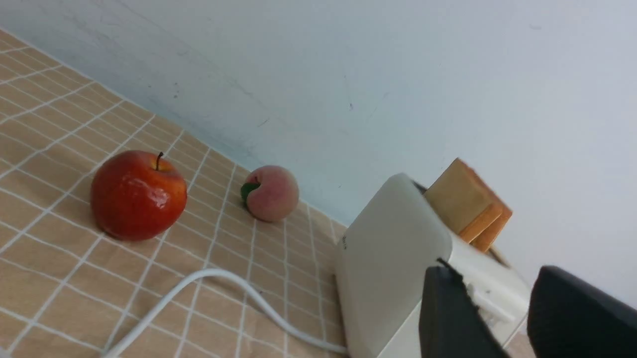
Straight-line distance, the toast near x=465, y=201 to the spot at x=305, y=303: two hundred fifteen millimetres.
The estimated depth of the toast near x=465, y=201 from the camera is four hundred sixty-eight millimetres.
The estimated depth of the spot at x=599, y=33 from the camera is seven hundred twenty-five millimetres.
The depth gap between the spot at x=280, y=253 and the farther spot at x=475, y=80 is one hundred fifty-three millimetres.
